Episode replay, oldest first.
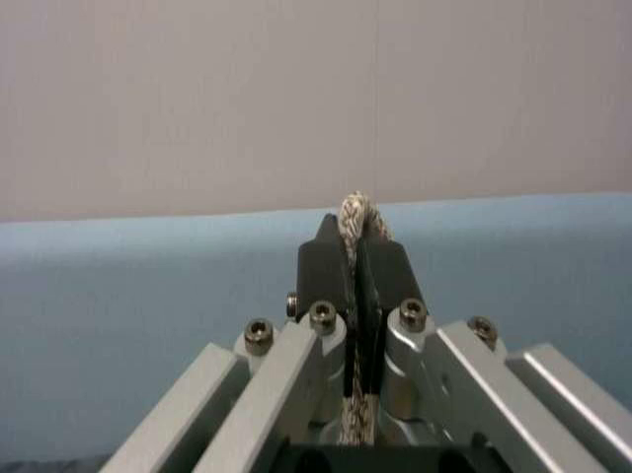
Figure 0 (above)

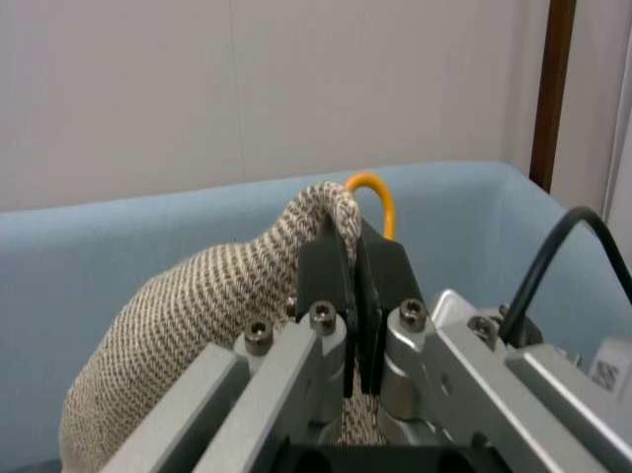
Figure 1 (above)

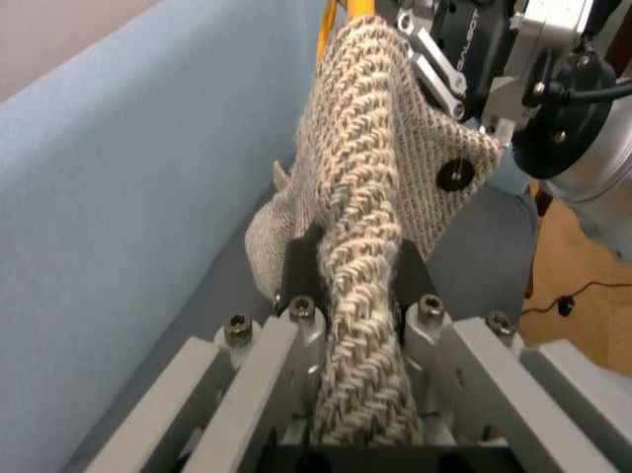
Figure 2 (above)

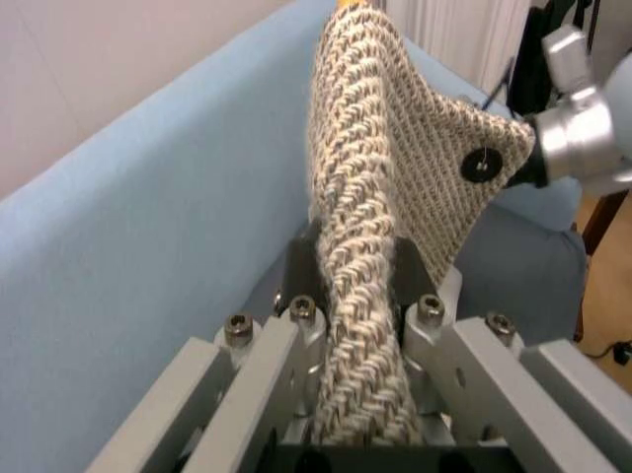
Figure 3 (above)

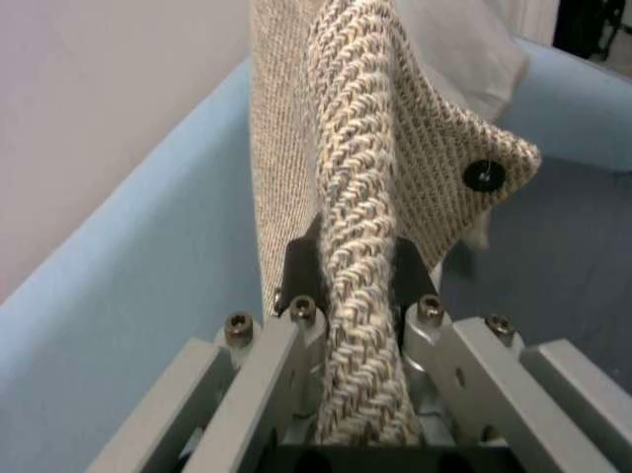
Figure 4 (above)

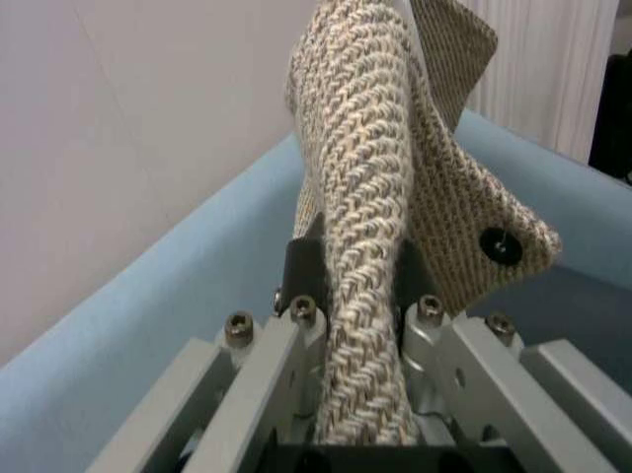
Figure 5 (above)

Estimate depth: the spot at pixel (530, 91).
about 100.2 cm
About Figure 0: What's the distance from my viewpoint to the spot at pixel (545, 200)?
about 67.4 cm
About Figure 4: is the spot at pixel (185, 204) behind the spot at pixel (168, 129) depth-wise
nope
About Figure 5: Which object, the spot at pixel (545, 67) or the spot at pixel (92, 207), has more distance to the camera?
the spot at pixel (545, 67)
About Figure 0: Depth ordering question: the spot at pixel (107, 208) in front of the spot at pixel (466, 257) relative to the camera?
nope
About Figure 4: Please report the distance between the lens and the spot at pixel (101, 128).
about 58.7 cm
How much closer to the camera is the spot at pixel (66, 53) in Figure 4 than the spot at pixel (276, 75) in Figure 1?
23.4 cm
